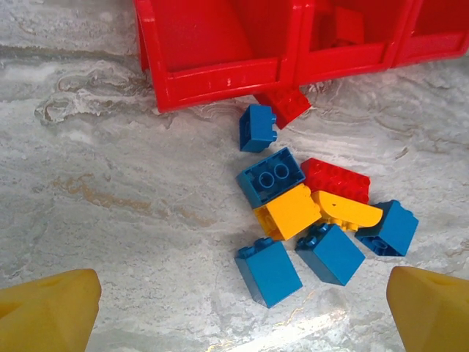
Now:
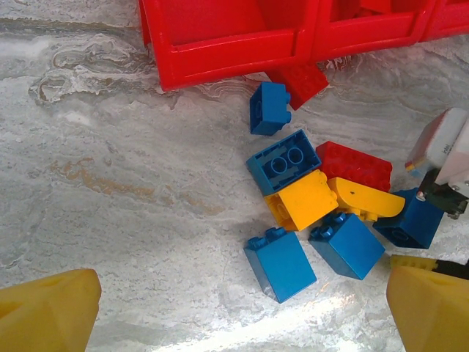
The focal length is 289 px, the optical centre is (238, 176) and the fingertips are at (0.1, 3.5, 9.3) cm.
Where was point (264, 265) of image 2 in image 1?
[253, 273]
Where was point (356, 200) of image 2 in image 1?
[338, 212]
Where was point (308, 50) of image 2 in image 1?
[291, 76]
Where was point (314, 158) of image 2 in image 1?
[299, 173]
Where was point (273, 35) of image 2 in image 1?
[259, 63]
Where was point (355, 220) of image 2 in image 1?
[337, 230]
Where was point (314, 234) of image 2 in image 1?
[300, 244]
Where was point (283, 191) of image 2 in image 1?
[271, 204]
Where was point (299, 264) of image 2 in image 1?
[286, 272]
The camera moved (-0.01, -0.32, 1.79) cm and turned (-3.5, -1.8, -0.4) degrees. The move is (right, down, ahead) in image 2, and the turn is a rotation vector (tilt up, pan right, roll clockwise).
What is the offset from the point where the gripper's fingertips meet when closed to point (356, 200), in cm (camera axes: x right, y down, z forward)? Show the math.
In image 1: (338, 212)
Lens distortion: small, but there's too little parallax to triangulate reliably
Depth by eye ≈ 21.7 cm
Right of the camera = (x - centre x) · depth / focal length = (356 - 238) · 21.7 / 289 = 8.9 cm
Down from the camera = (y - centre y) · depth / focal length = (200 - 176) · 21.7 / 289 = 1.8 cm
Offset = (right, down, depth) - fingertips = (8.9, 1.8, 21.7) - (0.1, 3.5, 9.3) = (8.8, -1.7, 12.4) cm
Between the fingers? no
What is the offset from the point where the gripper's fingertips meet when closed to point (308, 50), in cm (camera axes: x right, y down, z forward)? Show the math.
In image 1: (291, 76)
Lens distortion: small
Corrected for the turn = (291, 76) rotated by (3.5, 1.8, 0.4) degrees = (303, 55)
Disparity in x = 303 - 308 = -5 px, too small to triangulate
Depth by eye ≈ 22.3 cm
Right of the camera = (x - centre x) · depth / focal length = (308 - 238) · 22.3 / 289 = 5.4 cm
Down from the camera = (y - centre y) · depth / focal length = (50 - 176) · 22.3 / 289 = -9.7 cm
Offset = (right, down, depth) - fingertips = (5.4, -9.7, 22.3) - (0.1, 3.5, 9.3) = (5.3, -13.2, 13.0) cm
Between the fingers? no
